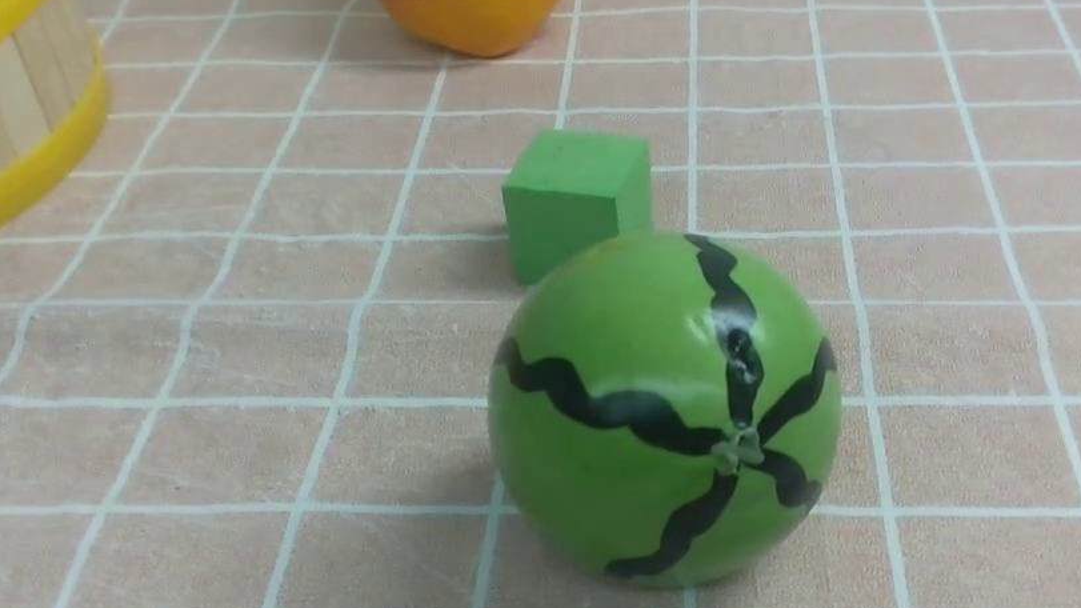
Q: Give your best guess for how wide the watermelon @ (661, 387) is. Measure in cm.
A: The span of the watermelon @ (661, 387) from edge to edge is 7.2 centimeters.
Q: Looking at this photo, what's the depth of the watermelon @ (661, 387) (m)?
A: The range from the camera to the watermelon @ (661, 387) is 0.227 meters.
